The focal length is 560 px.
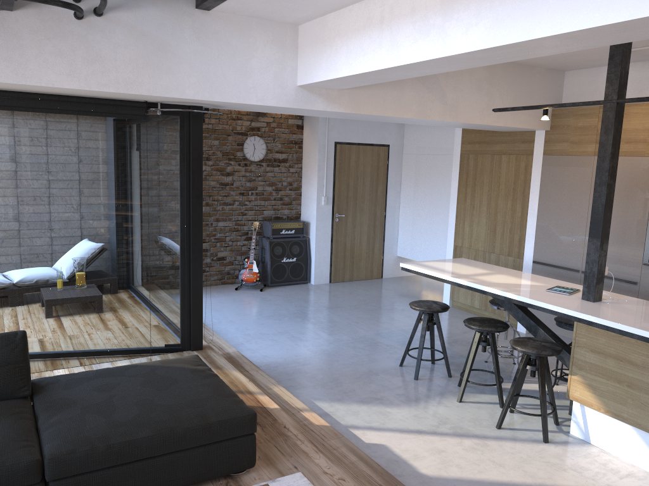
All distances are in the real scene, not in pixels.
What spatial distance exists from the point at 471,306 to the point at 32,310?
4959 mm

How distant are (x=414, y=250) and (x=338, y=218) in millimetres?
1333

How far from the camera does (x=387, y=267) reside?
9.10 meters

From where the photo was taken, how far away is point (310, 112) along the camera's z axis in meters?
4.80

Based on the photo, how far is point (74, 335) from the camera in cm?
460

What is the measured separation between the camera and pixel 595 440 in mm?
3823

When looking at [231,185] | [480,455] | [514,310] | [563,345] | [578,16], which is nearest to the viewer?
[578,16]

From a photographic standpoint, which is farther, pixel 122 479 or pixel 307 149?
pixel 307 149

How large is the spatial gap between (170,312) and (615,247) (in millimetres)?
4179

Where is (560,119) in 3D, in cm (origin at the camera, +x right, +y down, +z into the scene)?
(244, -137, 582)

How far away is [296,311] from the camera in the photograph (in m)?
6.92

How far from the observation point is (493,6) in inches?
105

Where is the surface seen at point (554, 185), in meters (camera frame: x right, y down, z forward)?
(2.42, -0.70, 5.93)

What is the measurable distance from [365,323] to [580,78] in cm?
347

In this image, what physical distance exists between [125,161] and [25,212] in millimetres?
847

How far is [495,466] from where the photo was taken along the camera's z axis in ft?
11.5

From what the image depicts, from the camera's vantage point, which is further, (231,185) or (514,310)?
(231,185)

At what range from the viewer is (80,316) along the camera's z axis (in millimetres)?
4590

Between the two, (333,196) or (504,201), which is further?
(333,196)

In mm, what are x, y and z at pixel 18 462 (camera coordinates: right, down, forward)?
(-1303, 901, 2394)

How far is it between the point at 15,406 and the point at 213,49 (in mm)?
2622

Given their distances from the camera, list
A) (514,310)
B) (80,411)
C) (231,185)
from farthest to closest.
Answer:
(231,185)
(514,310)
(80,411)

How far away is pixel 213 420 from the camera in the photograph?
2.84 metres
